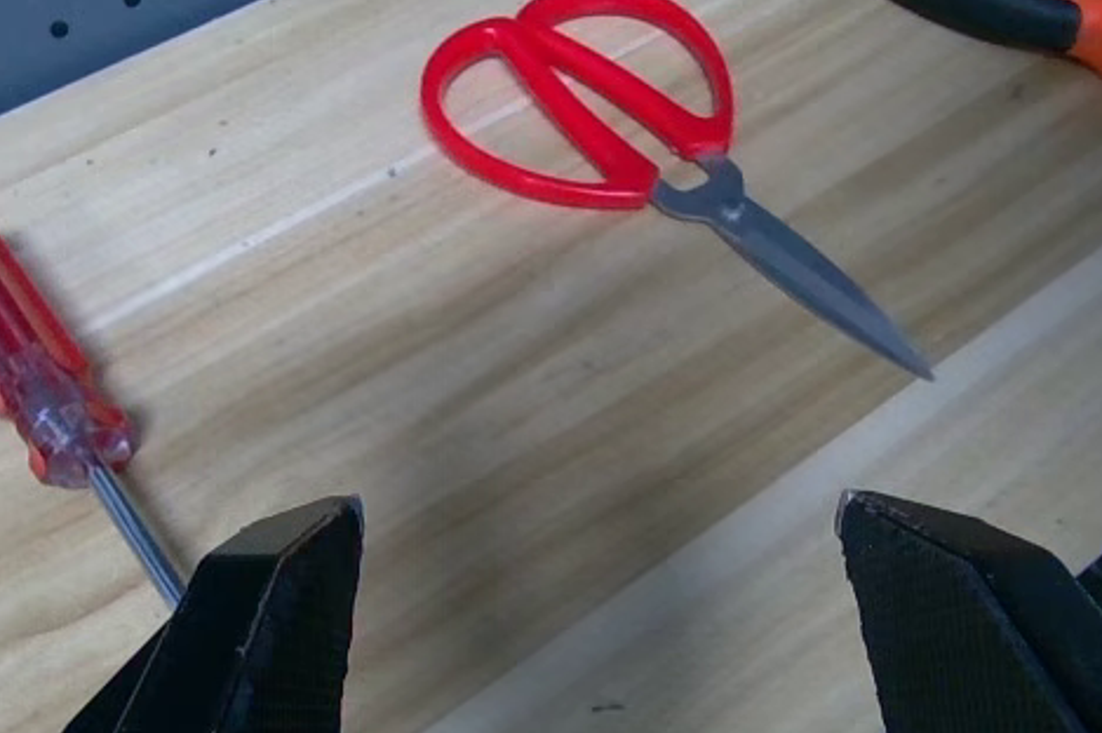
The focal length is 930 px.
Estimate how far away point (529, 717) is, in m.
0.178
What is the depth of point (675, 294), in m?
0.229
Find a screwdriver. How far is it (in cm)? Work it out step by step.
Location: (24, 362)
Opposite edges: (22, 436), (94, 387)
Size in pixels = √((94 - 22)² + (436 - 387)²) = 87 px
Real size ≈ 1.8 cm
Depth = focal length × real size / size in pixels = 930 × 1.8 / 87 = 19.2 cm
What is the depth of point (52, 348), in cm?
21.4
